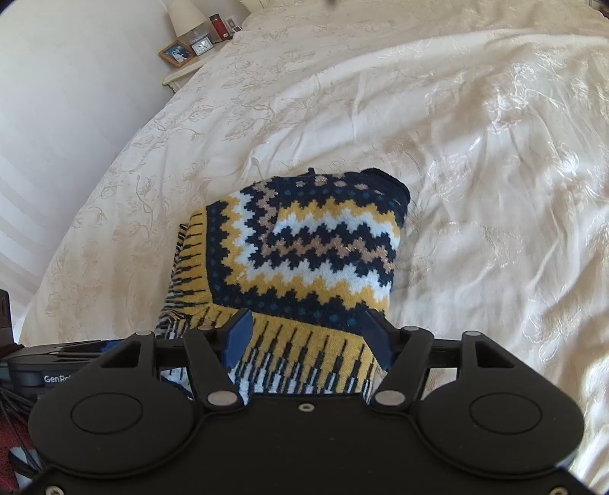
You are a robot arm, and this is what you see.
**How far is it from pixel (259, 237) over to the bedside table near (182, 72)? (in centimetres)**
About 146.7 centimetres

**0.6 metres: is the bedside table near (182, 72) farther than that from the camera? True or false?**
True

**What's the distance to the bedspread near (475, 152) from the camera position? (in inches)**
About 9.9 inches

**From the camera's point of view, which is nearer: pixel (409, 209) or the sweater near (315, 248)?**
The sweater near (315, 248)

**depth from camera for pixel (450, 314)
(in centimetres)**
About 20.5 centimetres

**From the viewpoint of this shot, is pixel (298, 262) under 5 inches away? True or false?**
False

